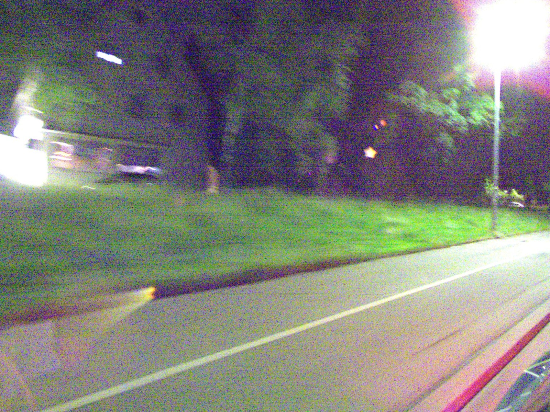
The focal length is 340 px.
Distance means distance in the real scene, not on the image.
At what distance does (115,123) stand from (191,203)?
13.1 metres

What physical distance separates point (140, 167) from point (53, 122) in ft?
16.2

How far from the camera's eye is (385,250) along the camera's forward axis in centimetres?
853

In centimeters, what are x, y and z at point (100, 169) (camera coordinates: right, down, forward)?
(-975, -196, 1864)

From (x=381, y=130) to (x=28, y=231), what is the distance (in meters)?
16.6

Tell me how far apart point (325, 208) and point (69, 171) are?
13.8 meters

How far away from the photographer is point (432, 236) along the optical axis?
35.4 feet

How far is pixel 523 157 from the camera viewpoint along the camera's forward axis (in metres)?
27.6

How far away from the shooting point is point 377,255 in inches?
323

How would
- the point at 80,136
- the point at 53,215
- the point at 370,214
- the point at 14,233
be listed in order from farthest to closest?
the point at 80,136 → the point at 370,214 → the point at 53,215 → the point at 14,233

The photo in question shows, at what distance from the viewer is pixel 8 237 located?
501 centimetres

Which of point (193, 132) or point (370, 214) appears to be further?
point (193, 132)

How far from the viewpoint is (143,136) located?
2003 cm

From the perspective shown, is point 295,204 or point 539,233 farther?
point 539,233

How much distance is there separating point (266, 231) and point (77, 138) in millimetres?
14892

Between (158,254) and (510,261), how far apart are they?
325 inches

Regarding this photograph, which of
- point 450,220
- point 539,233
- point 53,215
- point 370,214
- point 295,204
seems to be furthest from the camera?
point 539,233

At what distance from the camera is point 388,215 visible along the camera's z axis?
12610mm

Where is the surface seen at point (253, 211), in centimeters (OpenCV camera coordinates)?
(-58, 14, 898)

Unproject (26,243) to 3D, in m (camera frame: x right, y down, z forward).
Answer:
(-3.56, 0.52, 4.75)

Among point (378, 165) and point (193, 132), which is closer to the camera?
point (378, 165)

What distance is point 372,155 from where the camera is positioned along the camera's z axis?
2186 centimetres

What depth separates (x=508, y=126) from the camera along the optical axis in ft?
64.9
